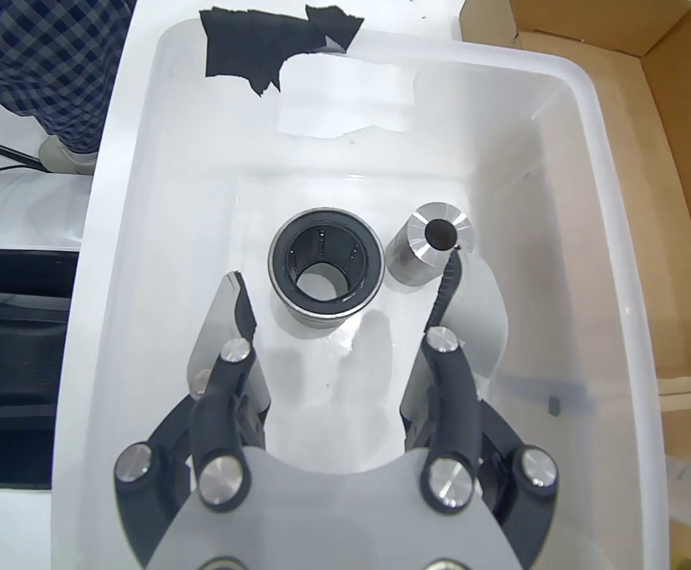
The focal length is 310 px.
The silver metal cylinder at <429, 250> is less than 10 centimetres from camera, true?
No.
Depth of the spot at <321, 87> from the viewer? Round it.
15 centimetres.
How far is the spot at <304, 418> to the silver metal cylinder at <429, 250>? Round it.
12 centimetres.
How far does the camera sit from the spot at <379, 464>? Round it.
18 centimetres.
